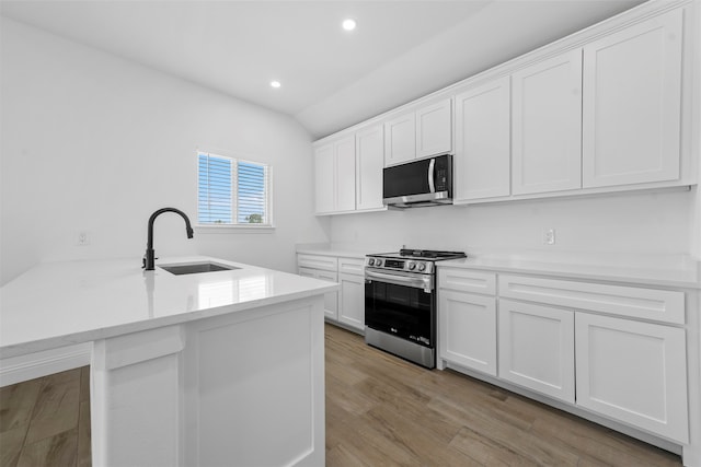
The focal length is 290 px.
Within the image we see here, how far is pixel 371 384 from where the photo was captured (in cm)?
226

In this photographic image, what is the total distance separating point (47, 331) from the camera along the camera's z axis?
0.71 meters

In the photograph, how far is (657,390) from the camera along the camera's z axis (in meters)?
1.56

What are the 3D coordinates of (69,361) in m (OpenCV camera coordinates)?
(-2.36, 1.07, 2.47)

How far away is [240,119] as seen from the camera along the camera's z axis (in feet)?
11.9

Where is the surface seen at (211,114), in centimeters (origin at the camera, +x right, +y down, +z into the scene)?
(-160, -138, 340)

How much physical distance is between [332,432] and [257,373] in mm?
856

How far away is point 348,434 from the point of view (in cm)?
171

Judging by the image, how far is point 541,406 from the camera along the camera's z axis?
1.98m

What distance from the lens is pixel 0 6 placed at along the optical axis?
222cm

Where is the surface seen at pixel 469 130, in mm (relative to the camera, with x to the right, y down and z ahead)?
(1066, -923, 2641)

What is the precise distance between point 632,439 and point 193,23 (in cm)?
412

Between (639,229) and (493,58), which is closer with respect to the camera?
(639,229)

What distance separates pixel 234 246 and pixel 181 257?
26.7 inches

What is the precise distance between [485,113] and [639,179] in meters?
1.17

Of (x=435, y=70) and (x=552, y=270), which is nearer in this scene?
(x=552, y=270)

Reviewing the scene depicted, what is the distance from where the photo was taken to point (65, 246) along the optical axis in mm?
2510

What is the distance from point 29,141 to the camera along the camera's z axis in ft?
7.82

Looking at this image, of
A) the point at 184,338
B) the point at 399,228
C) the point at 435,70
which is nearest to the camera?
the point at 184,338

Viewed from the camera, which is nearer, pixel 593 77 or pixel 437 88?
pixel 593 77

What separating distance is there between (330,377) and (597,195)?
2.44 metres

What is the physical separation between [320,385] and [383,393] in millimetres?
981

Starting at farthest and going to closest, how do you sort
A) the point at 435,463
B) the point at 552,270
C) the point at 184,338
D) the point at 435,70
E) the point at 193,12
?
the point at 435,70
the point at 193,12
the point at 552,270
the point at 435,463
the point at 184,338
